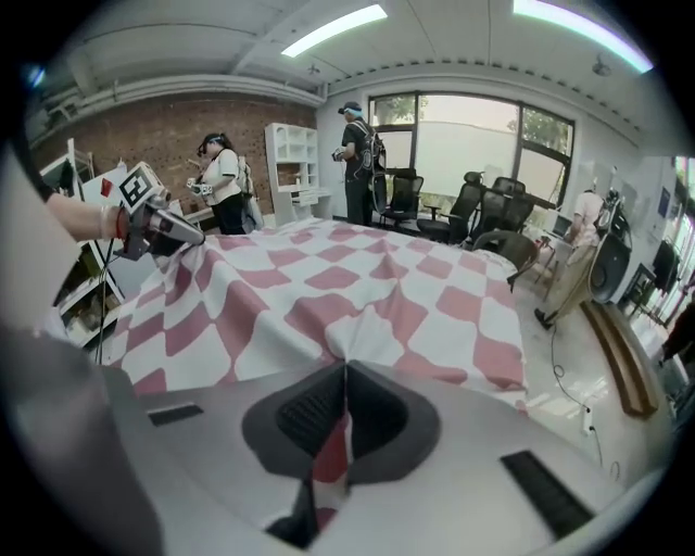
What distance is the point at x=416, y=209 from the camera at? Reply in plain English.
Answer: Along the camera's viewing axis, the point at x=416, y=209 is 2.30 m out.
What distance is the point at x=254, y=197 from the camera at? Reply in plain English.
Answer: Along the camera's viewing axis, the point at x=254, y=197 is 1.53 m out.
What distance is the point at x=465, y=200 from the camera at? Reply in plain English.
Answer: Along the camera's viewing axis, the point at x=465, y=200 is 1.57 m out.
